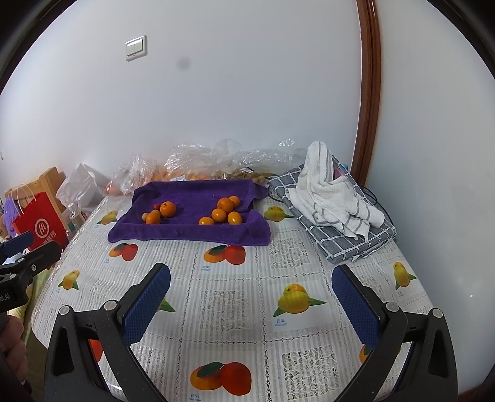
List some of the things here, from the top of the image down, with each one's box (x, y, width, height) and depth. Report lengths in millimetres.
1. clear plastic bag: [106, 139, 200, 57], 577 mm
2. white towel: [286, 142, 98, 99], 402 mm
3. gray checkered cushion: [269, 157, 128, 107], 339 mm
4. purple towel: [108, 179, 162, 67], 523 mm
5. orange fruit: [217, 197, 17, 17], 453 mm
6. orange fruit: [160, 201, 16, 17], 446 mm
7. orange fruit: [211, 208, 16, 15], 433 mm
8. orange fruit: [227, 212, 15, 13], 421 mm
9. orange fruit: [145, 213, 16, 11], 411 mm
10. orange fruit: [198, 216, 16, 9], 414 mm
11. orange fruit: [224, 245, 22, 20], 369 mm

